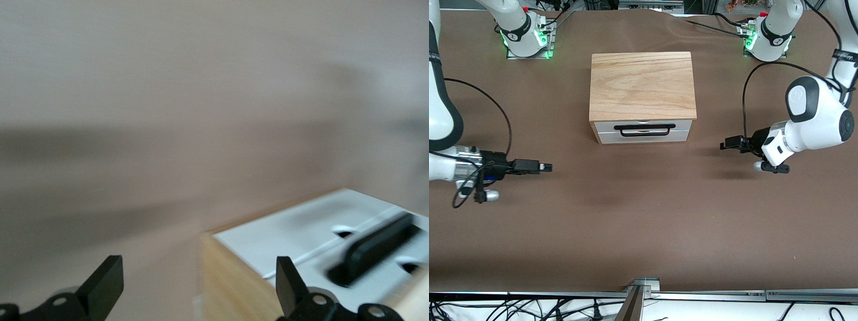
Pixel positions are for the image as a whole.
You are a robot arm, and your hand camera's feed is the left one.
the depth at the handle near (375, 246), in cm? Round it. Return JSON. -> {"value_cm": 28}
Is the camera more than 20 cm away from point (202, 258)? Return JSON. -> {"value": true}
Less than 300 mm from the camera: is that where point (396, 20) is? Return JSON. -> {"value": false}
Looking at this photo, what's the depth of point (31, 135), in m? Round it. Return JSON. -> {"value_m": 0.21}
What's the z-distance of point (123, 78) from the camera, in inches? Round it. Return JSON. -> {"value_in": 10}
